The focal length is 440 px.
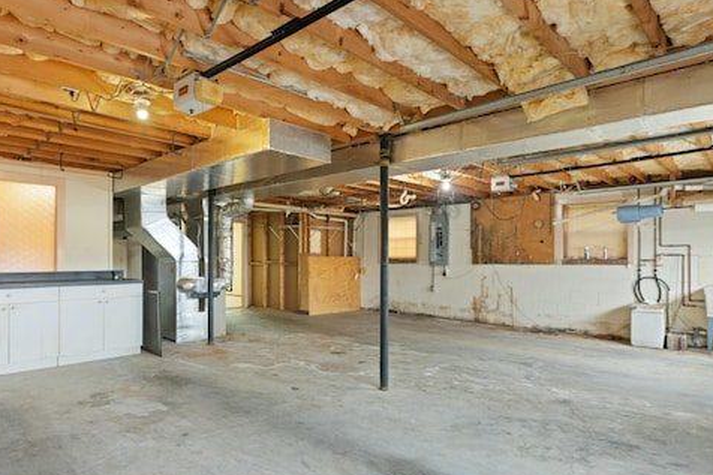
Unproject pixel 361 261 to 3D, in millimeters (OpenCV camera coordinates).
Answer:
(80, 537, 9433)

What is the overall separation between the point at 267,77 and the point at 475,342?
4.57 m

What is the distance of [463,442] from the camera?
2.66m

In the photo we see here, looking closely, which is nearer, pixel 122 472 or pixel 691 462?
pixel 122 472

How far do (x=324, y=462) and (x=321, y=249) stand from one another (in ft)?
22.9

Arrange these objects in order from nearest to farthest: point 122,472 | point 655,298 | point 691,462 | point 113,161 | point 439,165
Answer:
point 122,472 → point 691,462 → point 439,165 → point 113,161 → point 655,298

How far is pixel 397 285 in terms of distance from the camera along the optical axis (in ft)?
28.9

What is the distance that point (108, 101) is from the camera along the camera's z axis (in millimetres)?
3017

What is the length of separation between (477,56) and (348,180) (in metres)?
2.29

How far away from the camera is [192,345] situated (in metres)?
5.31

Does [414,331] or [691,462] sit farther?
[414,331]

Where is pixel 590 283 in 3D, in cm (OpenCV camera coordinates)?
(344, 71, 674)

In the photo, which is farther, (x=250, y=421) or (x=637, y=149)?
(x=637, y=149)

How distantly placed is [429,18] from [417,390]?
2796 millimetres

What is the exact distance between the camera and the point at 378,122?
339 centimetres

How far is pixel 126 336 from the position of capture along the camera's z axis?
471 centimetres

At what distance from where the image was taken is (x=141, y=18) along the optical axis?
2041mm

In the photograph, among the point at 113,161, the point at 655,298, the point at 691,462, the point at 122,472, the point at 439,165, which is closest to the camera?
the point at 122,472

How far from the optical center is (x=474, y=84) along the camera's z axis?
2840mm

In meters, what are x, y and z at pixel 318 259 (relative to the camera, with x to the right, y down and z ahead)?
(-0.79, 0.46, 8.63)

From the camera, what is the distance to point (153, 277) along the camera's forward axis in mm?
5337

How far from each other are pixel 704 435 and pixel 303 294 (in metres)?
6.54

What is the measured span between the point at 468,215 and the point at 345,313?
2979mm
